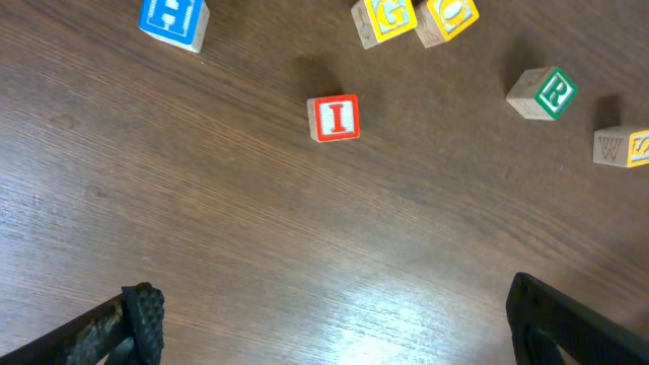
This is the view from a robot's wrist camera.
Counting the block at (544, 91) and the cube at (335, 118), how many lie further right in the image than the cube at (335, 118): none or one? One.
If this photo were printed on thin paper and viewed through the back against a light, would the cube at (335, 118) appear to the left or right of the block at (544, 91)? Right.
